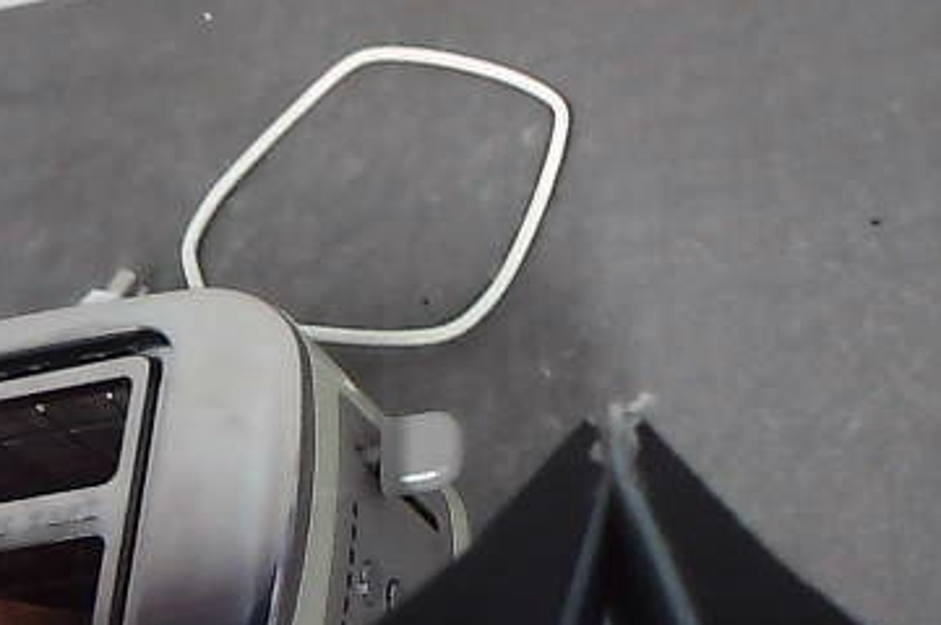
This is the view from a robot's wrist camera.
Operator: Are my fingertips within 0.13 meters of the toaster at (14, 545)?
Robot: no
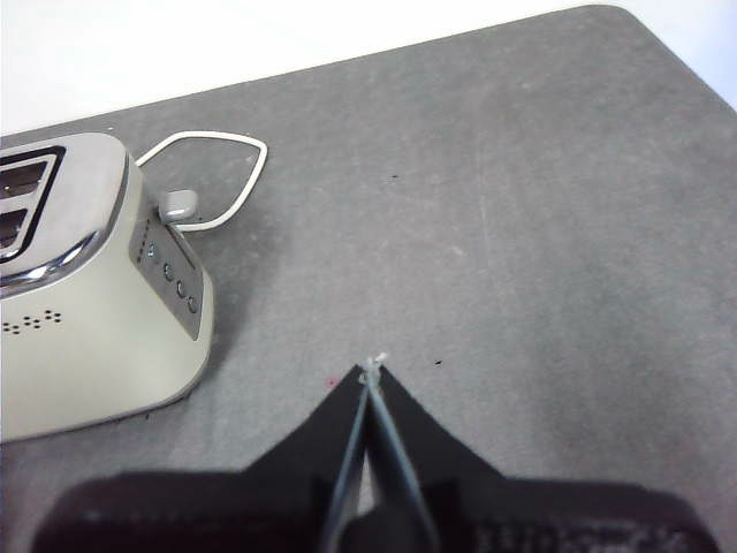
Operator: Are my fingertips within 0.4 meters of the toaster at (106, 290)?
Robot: yes
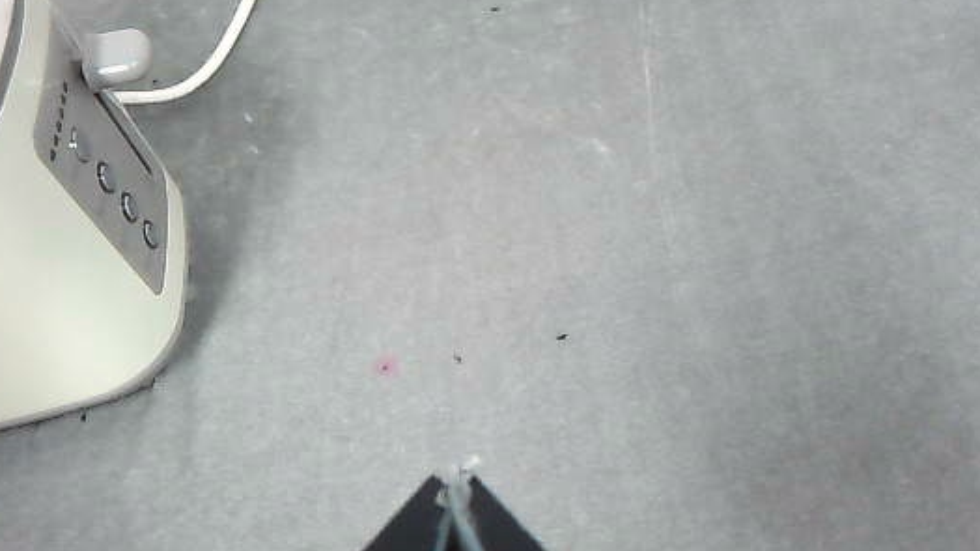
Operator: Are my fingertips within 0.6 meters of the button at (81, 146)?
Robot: yes
